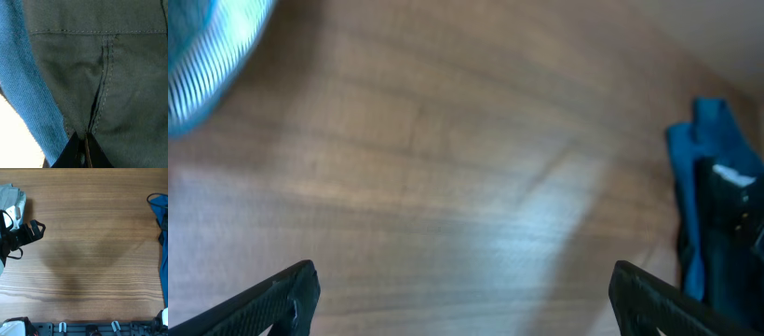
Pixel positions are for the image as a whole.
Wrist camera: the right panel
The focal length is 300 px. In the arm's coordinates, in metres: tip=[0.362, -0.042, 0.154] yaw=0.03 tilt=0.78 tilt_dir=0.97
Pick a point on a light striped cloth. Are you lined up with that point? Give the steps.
Light striped cloth: at (206, 56)
Going straight down, the gripper lands at: (357, 237)
Gap right in the picture: about -0.092 m
Gap up in the picture: about 0.096 m
Picture right, in the arm's axes = (cos(yaw), sin(yaw)) = (cos(0.03), sin(0.03)) = (1.000, 0.030)
Picture up, in the arm's axes = (-sin(yaw), cos(yaw)) = (-0.030, 1.000)
Move = gap right * picture right + gap up * picture up = -0.092 * (1.000, 0.030) + 0.096 * (-0.030, 1.000) = (-0.095, 0.093) m
Target = tip + move = (0.362, -0.042) + (-0.095, 0.093) = (0.267, 0.051) m
Distance to move = sqrt((-0.095)^2 + 0.093^2) = 0.133 m
Lined up (within 0.02 m)? 0.133 >= 0.02, so no
